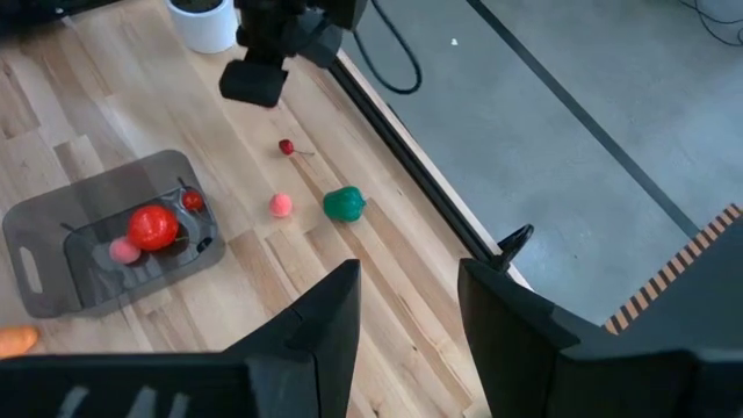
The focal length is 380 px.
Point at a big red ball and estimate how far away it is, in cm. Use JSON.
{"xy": [153, 222], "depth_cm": 45.7}
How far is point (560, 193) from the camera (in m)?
1.642
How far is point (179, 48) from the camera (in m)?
0.614
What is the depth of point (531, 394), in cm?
6.6
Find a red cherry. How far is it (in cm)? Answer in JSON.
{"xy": [192, 199], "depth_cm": 49.8}
